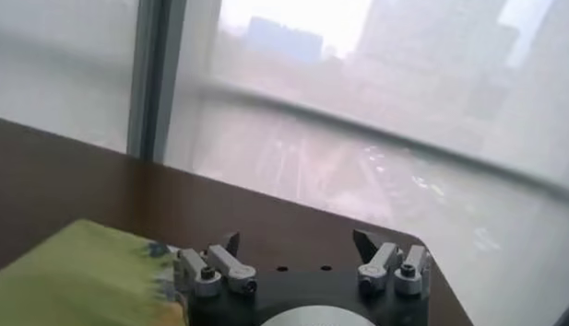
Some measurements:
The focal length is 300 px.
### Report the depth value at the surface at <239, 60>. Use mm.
729 mm

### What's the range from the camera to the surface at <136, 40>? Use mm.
721 mm

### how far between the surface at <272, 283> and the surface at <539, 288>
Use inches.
41.5 in

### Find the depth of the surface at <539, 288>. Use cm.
85.5 cm

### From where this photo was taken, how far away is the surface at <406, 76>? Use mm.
707 mm

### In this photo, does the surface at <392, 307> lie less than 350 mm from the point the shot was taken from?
Yes

